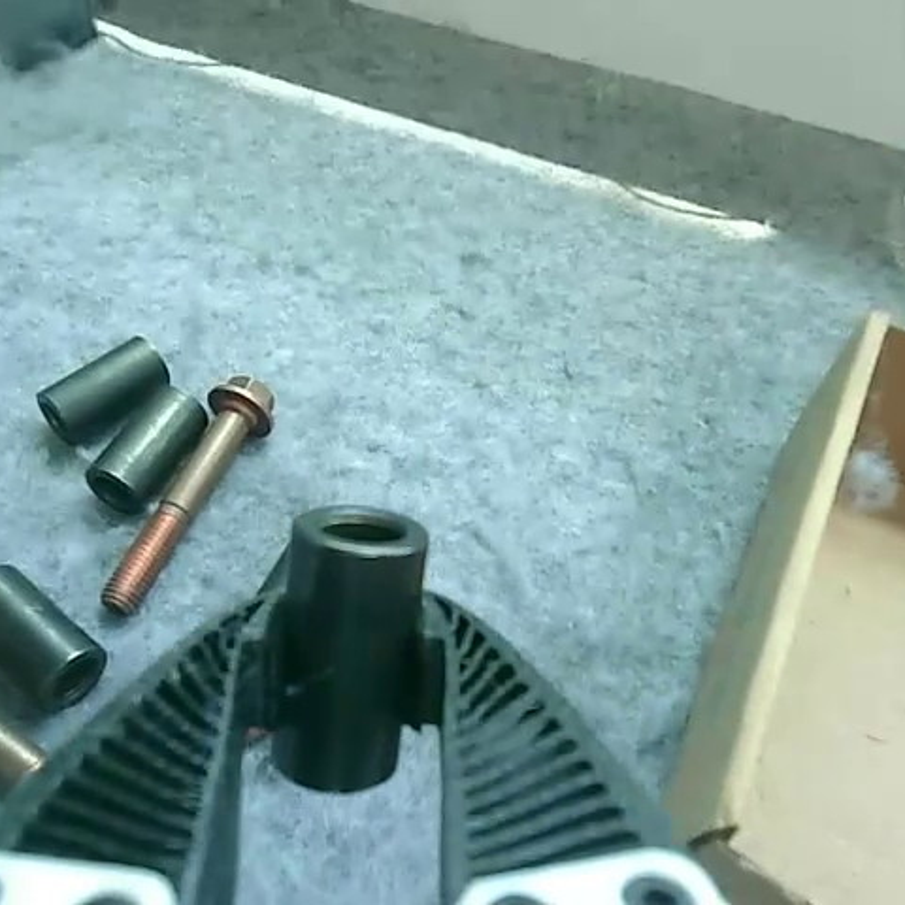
Q1. Planning a pinch grasp: is the upright black sleeve narrower than the 3.8 cm finger gap? Reply YES or NO.
A1. YES

Q2. How far off is the upright black sleeve from whoever took this picture (cm)? Tell me briefly.
A2. 11.1 cm, roughly.

Q3. Tell me how long the upright black sleeve is, end to end. Give it in cm. Tell me briefly.
A3. 3.9 cm, roughly.

